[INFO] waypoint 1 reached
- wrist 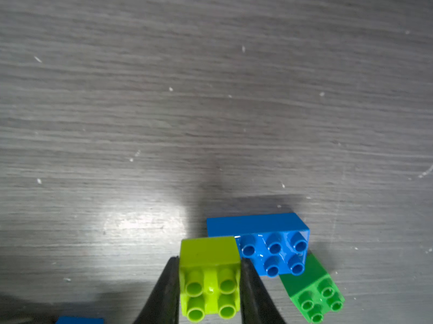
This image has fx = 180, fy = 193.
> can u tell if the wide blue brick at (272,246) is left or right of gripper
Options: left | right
right
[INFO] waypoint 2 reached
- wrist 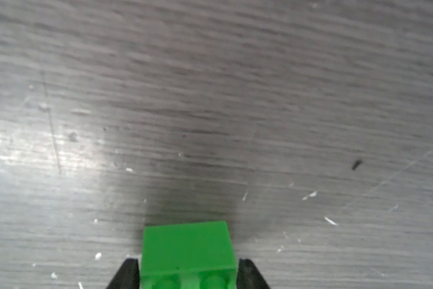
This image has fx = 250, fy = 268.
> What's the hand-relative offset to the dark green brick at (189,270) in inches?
left: 0.1 inches, up: 0.3 inches, back: 0.2 inches
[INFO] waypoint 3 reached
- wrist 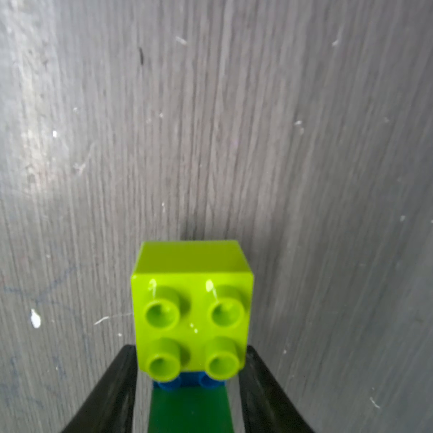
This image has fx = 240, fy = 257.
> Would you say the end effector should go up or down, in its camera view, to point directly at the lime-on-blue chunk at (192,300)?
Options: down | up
up
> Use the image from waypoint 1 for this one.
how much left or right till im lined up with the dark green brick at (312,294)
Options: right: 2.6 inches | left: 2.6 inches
right: 2.6 inches
